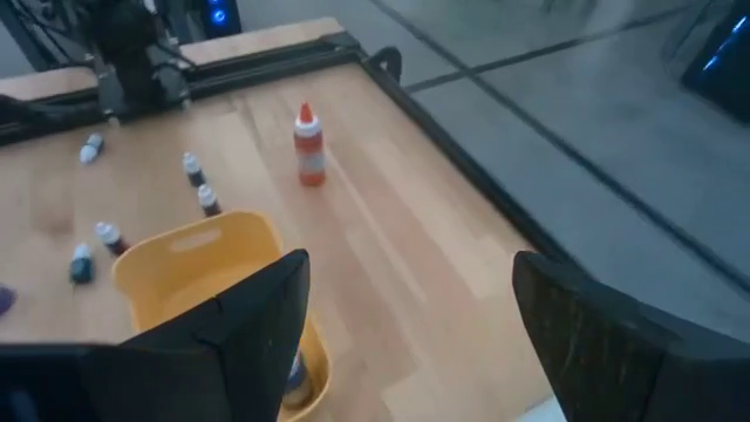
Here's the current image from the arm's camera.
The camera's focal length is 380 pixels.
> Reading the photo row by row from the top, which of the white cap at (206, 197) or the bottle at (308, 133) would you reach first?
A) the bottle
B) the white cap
A) the bottle
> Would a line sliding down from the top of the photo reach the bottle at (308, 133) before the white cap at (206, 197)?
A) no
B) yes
B) yes
